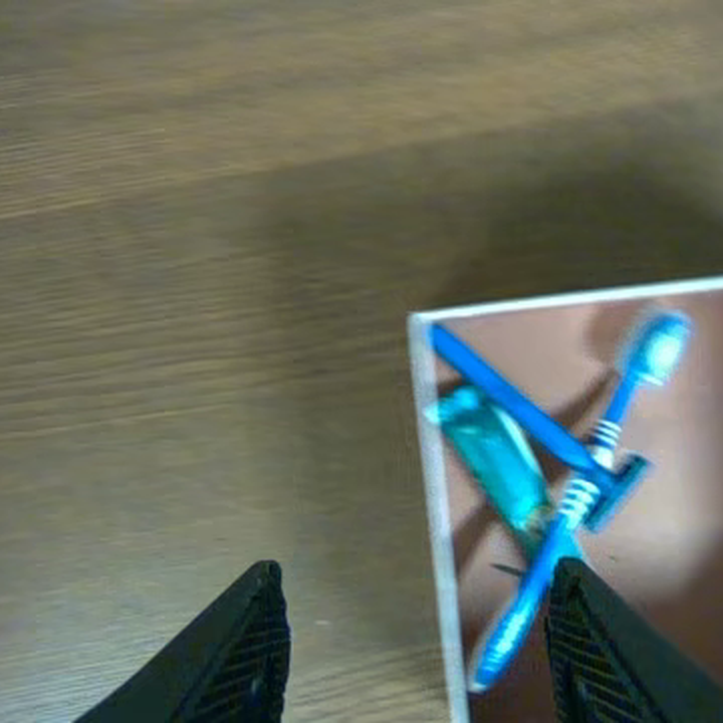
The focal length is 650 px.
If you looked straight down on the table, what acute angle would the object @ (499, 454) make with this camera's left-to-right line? 55°.
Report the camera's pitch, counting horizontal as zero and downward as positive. 84°.
